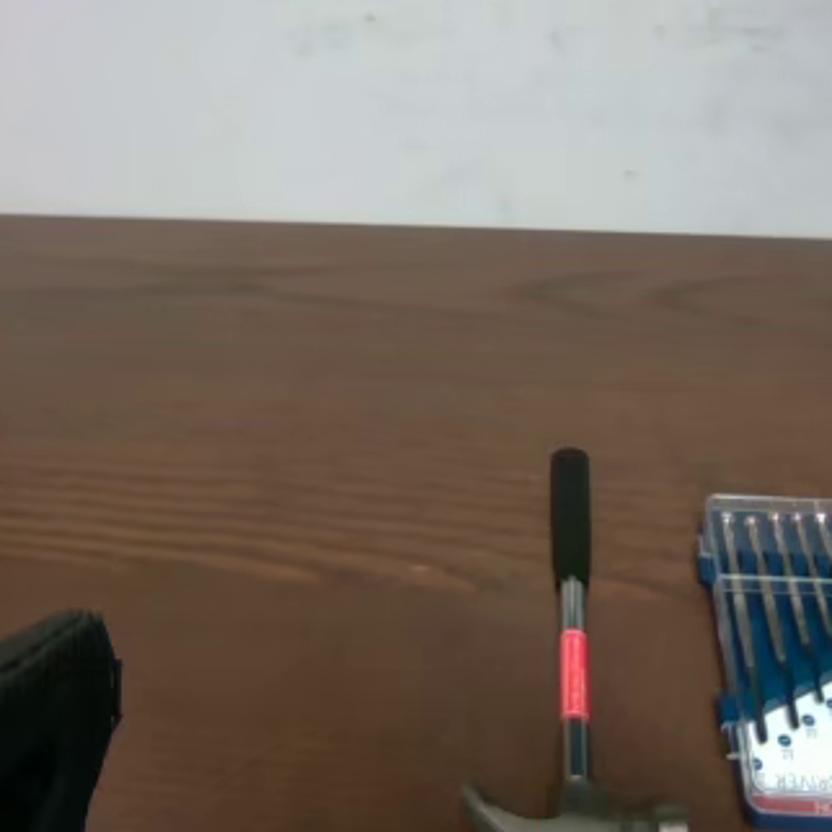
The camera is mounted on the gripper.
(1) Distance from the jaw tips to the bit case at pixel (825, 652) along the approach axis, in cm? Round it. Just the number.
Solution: 14
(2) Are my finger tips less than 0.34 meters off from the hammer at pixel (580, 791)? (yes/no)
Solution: Yes
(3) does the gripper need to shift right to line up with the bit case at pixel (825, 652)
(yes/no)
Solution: Yes
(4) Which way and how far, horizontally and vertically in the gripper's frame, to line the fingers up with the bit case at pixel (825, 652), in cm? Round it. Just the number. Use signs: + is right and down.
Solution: 10, 14
